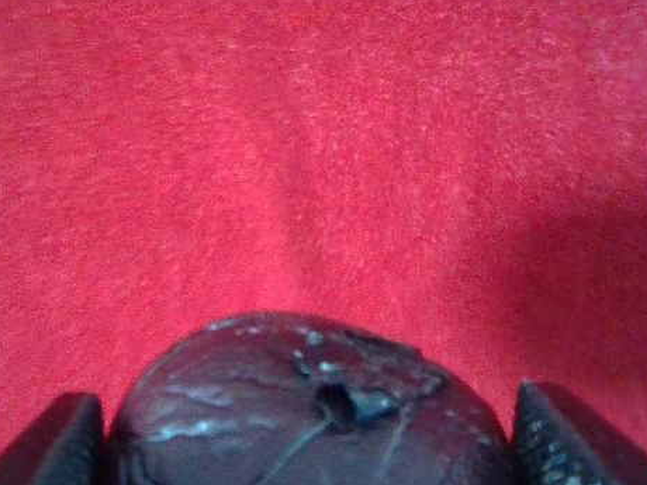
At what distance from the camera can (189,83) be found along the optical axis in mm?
205

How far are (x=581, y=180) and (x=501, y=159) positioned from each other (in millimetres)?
20

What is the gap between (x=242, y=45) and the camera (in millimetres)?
200

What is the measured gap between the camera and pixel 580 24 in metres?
0.194

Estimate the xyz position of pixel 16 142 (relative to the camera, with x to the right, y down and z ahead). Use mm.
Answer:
(-78, -25, 215)

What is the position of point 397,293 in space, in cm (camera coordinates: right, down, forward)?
(1.9, 1.3, 22.2)

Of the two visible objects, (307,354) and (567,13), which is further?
(567,13)

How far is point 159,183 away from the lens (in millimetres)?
214

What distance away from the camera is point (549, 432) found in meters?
0.096

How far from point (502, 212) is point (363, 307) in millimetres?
43

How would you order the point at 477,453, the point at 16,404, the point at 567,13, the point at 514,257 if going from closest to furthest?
the point at 477,453
the point at 567,13
the point at 514,257
the point at 16,404

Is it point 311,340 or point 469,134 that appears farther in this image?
point 469,134

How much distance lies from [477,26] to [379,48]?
22 mm

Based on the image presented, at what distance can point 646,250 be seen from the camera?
0.694 ft

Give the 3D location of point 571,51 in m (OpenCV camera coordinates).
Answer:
(0.056, -0.043, 0.196)

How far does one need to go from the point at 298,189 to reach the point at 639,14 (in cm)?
8.6

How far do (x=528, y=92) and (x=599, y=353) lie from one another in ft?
0.229

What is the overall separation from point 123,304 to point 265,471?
0.146m

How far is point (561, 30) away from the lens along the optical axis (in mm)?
195

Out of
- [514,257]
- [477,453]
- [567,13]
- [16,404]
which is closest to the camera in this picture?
[477,453]

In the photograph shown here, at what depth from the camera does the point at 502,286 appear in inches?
8.58

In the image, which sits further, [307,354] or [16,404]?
[16,404]

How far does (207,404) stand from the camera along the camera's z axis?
0.318ft
